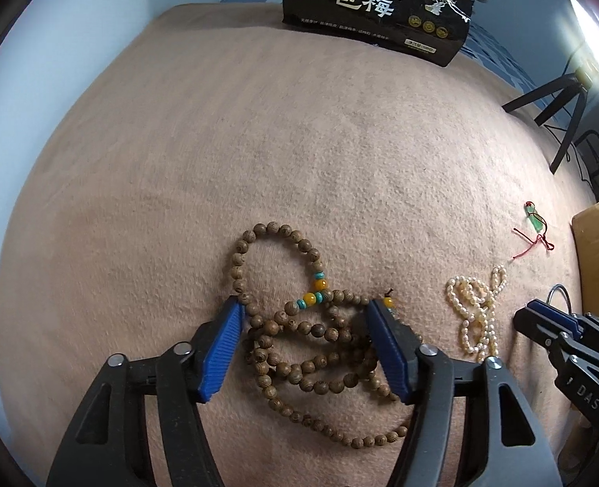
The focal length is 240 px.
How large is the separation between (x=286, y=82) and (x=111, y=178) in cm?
15.5

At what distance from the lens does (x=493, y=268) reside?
0.422 feet

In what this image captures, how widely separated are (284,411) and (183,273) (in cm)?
8.5

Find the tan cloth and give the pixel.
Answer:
(263, 149)

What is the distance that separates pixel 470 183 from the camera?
0.491 feet

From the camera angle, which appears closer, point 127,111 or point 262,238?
point 262,238

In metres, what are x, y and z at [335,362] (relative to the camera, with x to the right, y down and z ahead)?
(0.017, 0.057, 0.105)

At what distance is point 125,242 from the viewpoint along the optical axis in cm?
11.7

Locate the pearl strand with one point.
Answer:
(477, 310)

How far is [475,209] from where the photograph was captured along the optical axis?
0.142 meters

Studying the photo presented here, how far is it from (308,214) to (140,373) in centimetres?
11.1

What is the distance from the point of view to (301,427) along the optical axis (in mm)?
95

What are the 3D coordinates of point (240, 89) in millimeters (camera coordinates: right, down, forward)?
(-48, -123, 161)

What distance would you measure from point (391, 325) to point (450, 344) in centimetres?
6.3

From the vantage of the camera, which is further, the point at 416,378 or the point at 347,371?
the point at 347,371

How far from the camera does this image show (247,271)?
0.385 ft

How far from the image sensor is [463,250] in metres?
0.131

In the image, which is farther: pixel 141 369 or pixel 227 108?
pixel 227 108

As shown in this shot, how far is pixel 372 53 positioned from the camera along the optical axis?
0.202 m
